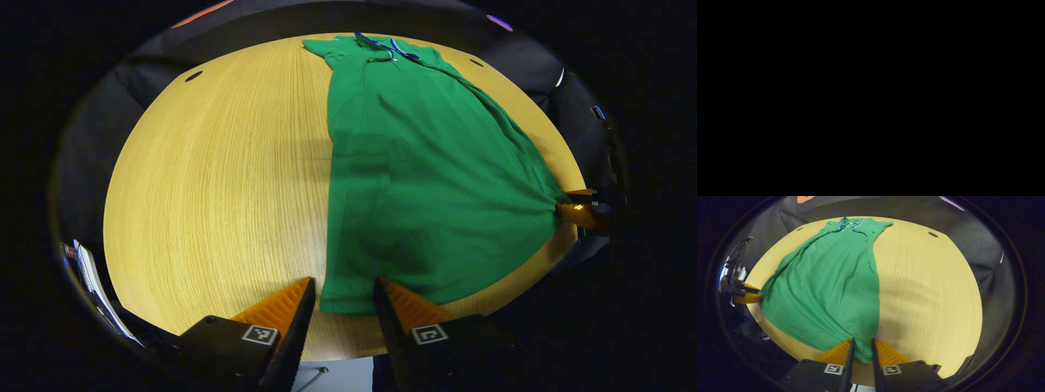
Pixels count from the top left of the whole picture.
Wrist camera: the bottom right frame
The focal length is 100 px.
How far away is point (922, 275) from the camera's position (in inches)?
8.11

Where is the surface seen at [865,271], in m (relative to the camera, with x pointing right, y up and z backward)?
(-0.012, 0.055, -0.204)

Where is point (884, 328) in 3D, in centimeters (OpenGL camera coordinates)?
(2.3, -6.4, -15.2)

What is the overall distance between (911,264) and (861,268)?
0.124 meters

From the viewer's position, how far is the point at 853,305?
6.56 inches

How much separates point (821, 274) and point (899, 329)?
0.204 m

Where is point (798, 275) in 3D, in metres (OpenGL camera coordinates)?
(-0.182, 0.057, -0.193)

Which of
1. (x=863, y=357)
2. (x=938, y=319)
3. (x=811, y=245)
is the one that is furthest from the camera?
(x=811, y=245)

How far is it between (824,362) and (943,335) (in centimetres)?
20.9

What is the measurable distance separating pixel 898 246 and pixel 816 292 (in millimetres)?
267

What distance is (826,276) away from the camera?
0.642 feet

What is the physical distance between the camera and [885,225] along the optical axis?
12.53 inches

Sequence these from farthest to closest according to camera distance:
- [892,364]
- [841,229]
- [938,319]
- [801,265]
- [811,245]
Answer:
[841,229] → [811,245] → [801,265] → [938,319] → [892,364]

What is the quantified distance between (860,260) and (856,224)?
0.945 ft

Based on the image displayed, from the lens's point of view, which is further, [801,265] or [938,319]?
[801,265]

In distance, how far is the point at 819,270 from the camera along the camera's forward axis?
20.3cm

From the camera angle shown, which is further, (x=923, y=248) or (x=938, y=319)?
(x=923, y=248)

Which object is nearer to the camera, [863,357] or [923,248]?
[863,357]

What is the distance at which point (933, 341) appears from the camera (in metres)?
0.137

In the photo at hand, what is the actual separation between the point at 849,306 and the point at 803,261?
20.9 centimetres

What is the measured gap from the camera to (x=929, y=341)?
137 mm

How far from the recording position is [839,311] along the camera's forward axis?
16.2 cm

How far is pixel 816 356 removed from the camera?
0.124m
